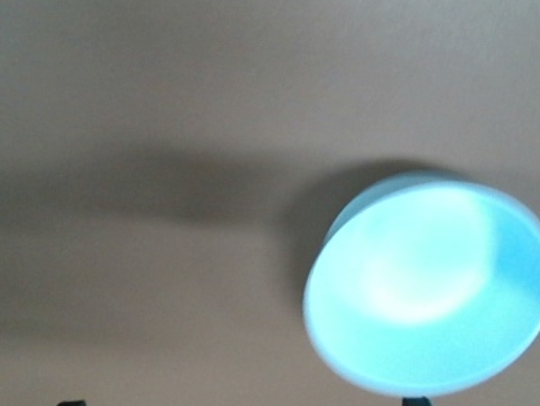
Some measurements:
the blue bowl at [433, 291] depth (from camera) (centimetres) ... 29.4
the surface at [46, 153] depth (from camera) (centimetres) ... 28.2
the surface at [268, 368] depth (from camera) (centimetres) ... 33.3
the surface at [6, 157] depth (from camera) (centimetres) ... 28.5
